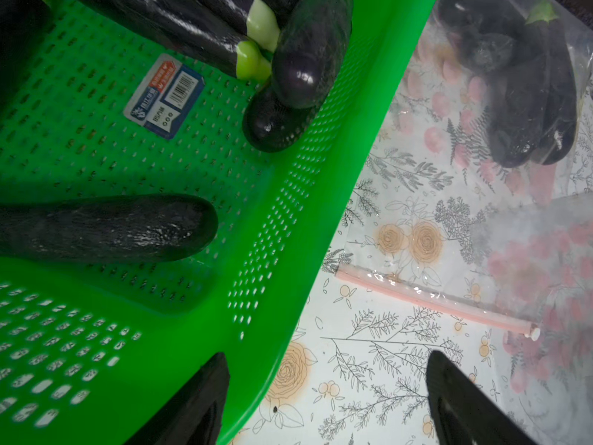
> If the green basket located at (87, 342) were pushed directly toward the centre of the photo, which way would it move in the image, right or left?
right
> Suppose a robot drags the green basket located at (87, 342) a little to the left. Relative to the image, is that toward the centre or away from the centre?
away from the centre
